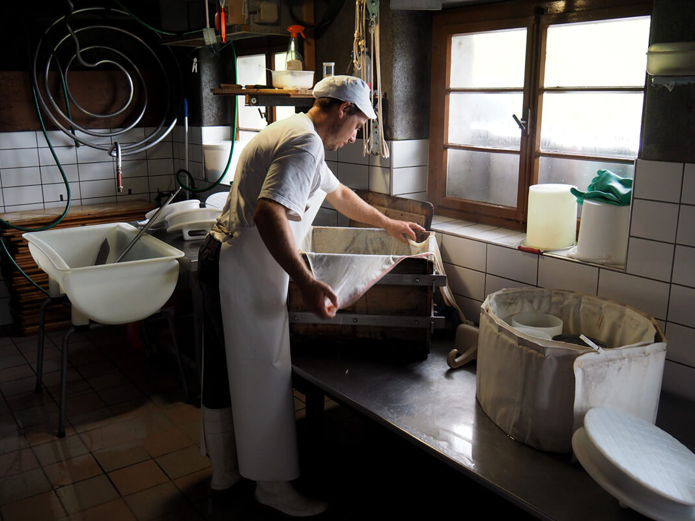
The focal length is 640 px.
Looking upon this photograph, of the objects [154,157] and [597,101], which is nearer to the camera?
[597,101]

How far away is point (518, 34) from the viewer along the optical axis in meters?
2.57

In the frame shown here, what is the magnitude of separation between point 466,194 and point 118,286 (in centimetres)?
159

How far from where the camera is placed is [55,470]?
256 centimetres

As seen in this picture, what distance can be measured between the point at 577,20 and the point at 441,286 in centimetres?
108

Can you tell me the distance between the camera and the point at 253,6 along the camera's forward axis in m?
3.00

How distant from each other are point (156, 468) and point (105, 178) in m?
2.59

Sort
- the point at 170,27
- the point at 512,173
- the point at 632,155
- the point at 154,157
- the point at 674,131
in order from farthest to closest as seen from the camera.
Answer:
the point at 154,157, the point at 170,27, the point at 512,173, the point at 632,155, the point at 674,131

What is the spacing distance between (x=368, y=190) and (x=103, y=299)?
1282 mm

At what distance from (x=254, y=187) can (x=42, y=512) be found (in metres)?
1.41

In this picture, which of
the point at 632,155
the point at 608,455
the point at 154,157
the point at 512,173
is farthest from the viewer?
the point at 154,157

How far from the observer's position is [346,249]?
8.63 feet

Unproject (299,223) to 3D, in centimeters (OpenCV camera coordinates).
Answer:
(-17, -13, 223)

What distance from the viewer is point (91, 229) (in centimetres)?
328

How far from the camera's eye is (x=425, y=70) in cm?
293

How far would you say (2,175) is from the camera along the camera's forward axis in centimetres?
408

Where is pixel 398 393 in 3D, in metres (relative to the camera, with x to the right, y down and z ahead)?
(0.16, 0.42, 2.03)

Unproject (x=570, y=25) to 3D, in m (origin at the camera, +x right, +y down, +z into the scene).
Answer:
(0.82, -0.86, 2.37)

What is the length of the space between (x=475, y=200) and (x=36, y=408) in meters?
2.29

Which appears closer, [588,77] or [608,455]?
[608,455]

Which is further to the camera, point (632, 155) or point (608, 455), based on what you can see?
point (632, 155)

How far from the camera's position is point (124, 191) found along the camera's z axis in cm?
463

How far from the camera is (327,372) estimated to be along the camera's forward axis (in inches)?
85.9
